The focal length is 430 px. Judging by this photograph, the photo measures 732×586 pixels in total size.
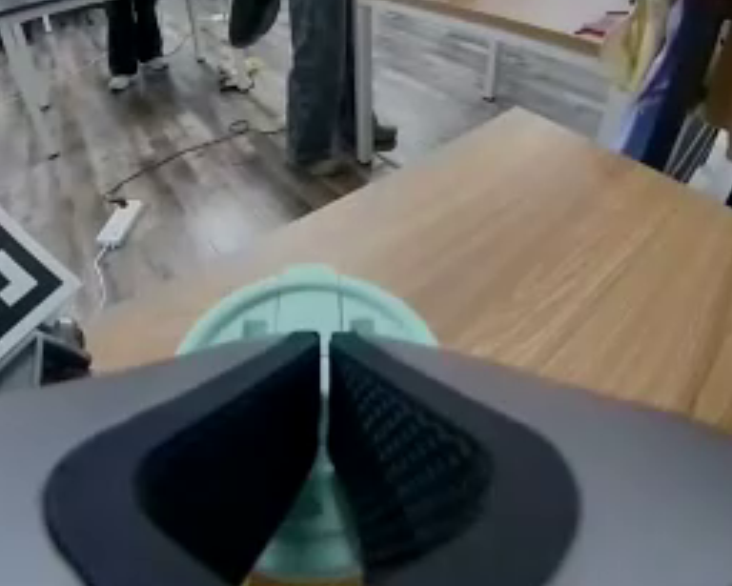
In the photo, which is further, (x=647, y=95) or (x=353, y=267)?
(x=647, y=95)

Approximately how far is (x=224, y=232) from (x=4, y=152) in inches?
57.75

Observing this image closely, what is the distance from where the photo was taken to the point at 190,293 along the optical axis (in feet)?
1.230

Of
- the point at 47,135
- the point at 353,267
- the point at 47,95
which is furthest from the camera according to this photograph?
the point at 47,95

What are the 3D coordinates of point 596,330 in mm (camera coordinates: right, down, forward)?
(188, 39, 353)

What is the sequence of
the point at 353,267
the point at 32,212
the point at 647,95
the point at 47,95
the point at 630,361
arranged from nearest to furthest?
the point at 630,361, the point at 353,267, the point at 647,95, the point at 32,212, the point at 47,95

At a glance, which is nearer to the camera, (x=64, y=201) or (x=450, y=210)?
(x=450, y=210)

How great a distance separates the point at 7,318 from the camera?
0.517 feet

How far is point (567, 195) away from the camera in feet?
1.503

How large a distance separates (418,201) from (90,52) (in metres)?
3.506

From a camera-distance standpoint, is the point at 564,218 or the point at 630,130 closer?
the point at 564,218

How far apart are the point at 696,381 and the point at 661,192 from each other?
250 millimetres

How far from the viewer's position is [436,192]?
1.521 ft

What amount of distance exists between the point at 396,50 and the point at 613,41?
2332mm

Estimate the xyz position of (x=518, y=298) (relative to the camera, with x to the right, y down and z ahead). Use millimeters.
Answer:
(130, 9, 375)

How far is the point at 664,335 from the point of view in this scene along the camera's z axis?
344 millimetres

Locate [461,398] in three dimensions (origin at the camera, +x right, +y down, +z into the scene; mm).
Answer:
(18, 21, 87)

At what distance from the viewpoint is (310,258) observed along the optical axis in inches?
15.90

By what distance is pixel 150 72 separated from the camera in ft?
7.569

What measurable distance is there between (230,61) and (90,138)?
3.343ft

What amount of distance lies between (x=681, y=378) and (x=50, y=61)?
390.4 cm

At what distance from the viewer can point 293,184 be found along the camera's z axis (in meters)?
1.607

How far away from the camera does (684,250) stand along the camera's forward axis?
0.402 m
